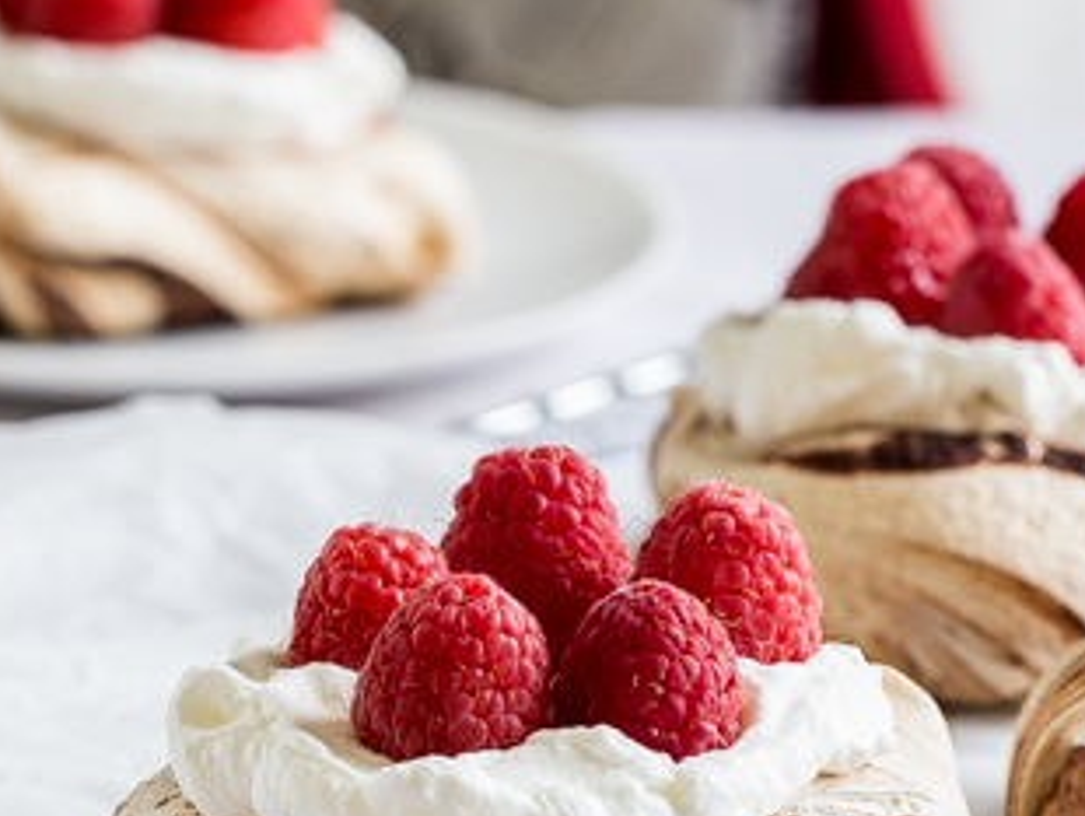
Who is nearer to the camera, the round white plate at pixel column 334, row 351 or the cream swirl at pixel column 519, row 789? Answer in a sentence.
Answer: The cream swirl is in front.
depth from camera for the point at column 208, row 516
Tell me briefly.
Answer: 756 mm.
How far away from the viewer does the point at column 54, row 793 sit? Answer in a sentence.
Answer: I'd say 664 mm.
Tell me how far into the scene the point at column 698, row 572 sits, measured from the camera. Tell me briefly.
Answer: Approximately 617 mm.
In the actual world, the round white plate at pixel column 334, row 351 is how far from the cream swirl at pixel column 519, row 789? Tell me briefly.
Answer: roughly 273 mm
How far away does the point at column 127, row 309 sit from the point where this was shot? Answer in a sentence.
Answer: It's 858 mm away.
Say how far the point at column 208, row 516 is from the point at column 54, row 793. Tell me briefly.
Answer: Roughly 99 mm.
